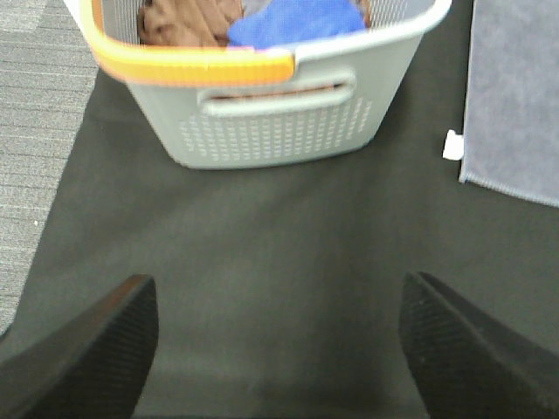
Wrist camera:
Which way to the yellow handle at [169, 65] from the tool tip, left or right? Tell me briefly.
The yellow handle at [169, 65] lies to the gripper's left.
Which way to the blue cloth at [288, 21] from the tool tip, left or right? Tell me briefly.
The blue cloth at [288, 21] lies to the gripper's right.
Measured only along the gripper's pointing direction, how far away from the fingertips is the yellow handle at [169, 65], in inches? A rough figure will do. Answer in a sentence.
The remaining forward travel before the fingers are even with the yellow handle at [169, 65] is 8 inches.
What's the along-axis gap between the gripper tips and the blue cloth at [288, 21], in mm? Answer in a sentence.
For the fingertips to be even with the blue cloth at [288, 21], the arm must advance 397 millimeters.
